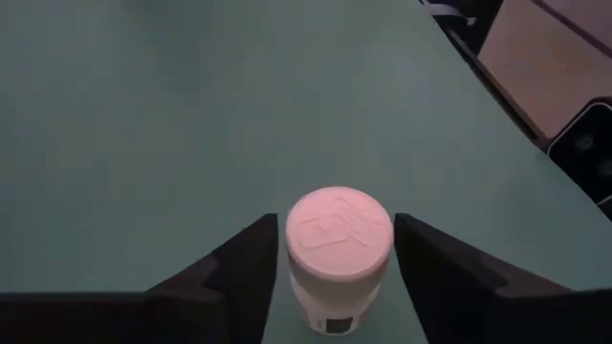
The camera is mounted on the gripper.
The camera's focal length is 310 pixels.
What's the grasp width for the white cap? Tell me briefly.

The span of the white cap from edge to edge is 3.1 cm.

